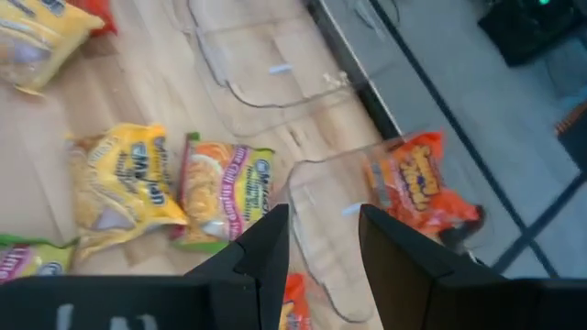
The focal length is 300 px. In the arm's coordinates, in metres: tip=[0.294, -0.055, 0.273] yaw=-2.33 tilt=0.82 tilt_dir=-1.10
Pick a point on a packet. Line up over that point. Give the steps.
Packet: at (417, 183)
Spot straight below the gripper: (228, 269)
Gap right in the image: about 0.236 m
Gap up in the image: about 0.113 m
Image right, in the arm's axes = (cos(yaw), sin(yaw)) = (cos(-2.33), sin(-2.33)) = (-0.688, -0.725)
Image up, in the arm's axes = (-sin(yaw), cos(yaw)) = (0.725, -0.688)
Move = gap right * image right + gap up * image up = 0.236 * (-0.688, -0.725) + 0.113 * (0.725, -0.688) = (-0.080, -0.249) m
New position = tip + move = (0.294, -0.055) + (-0.080, -0.249) = (0.214, -0.304) m
Length of the move = sqrt((-0.080)^2 + (-0.249)^2) = 0.262 m
Lined up before the move (within 0.02 m)? 0.262 >= 0.02, so no
